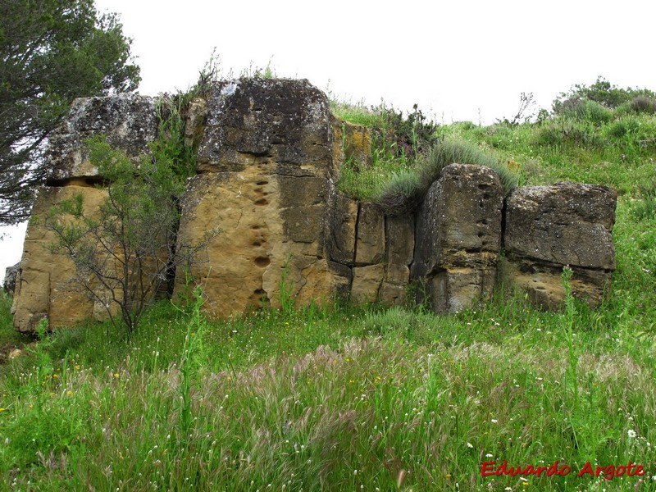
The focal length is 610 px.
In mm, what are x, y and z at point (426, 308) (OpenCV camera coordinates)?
(1230, 781, 7562)

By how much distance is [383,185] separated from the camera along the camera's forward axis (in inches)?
328

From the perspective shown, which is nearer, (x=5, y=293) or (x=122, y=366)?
(x=122, y=366)

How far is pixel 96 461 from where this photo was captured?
2951 mm

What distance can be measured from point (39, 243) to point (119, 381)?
14.4 ft

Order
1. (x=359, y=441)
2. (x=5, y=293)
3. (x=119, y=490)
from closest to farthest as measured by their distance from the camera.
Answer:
(x=119, y=490) < (x=359, y=441) < (x=5, y=293)

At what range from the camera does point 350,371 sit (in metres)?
4.25

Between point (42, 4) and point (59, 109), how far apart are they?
2.22 meters

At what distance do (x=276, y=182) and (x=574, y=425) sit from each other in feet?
16.6

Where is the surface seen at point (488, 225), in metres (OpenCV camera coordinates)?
(1.93, -0.24, 7.32)

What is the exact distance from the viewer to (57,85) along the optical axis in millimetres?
13766

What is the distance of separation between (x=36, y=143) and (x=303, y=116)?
9.09 m

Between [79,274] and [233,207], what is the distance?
194cm

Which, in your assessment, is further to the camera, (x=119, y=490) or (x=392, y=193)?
(x=392, y=193)

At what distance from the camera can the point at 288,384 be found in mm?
3916

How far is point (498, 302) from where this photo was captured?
723cm

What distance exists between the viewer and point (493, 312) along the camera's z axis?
691 centimetres

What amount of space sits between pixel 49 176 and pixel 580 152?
33.3ft

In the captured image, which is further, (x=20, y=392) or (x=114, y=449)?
(x=20, y=392)

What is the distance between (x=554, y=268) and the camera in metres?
7.48

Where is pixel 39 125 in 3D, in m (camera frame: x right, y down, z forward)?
(-6.47, -2.70, 13.64)

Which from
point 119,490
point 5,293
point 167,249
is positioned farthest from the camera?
point 5,293

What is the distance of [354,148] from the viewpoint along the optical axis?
31.3 feet
